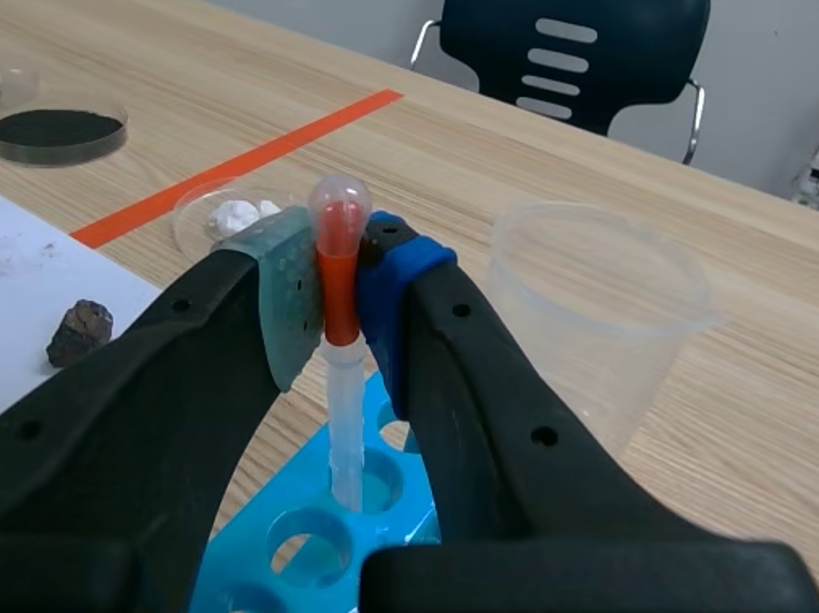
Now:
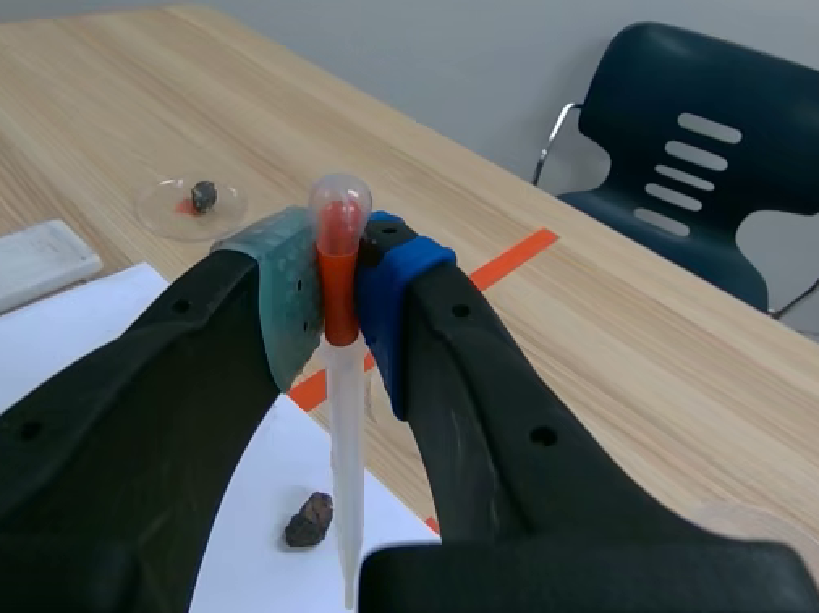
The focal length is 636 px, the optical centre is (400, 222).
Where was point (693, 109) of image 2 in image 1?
[548, 13]
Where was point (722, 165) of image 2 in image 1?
[584, 67]
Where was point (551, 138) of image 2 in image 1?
[414, 59]
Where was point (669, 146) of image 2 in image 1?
[531, 54]
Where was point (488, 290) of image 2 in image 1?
[322, 137]
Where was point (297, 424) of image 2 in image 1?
[78, 258]
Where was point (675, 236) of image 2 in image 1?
hidden
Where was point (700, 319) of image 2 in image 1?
[552, 149]
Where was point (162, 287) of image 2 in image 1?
out of view
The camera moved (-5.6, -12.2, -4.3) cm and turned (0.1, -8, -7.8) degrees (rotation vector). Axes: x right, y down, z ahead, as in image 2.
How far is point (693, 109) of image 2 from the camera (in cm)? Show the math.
Match in image 1: (548, 13)
Lens distortion: small
Corrected for the turn = (548, 13) rotated by (-0.1, 8, 7.8) degrees = (674, 34)
Shift in y = 34 − 109 = -75 px
Pixels from centre = 34 − 222 = -188 px
Depth = (focal length × move down − pixels from centre × move ahead) / shift = (636 × (-12.2) − (-188) × (-4.3)) / (-75) = (-7759.2 − 808.4) / (-75) = -8567.6 / (-75) = 114.2 cm
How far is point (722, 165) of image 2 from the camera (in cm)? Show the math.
Match in image 1: (584, 67)
Lens distortion: small
Corrected for the turn = (584, 67) rotated by (-0.1, 8, 7.8) degrees = (705, 94)
Shift in y = 94 − 165 = -71 px
Pixels from centre = 94 − 222 = -128 px
Depth = (focal length × move down − pixels from centre × move ahead) / shift = (636 × (-12.2) − (-128) × (-4.3)) / (-71) = (-7759.2 − 550.4) / (-71) = -8309.6 / (-71) = 117.0 cm
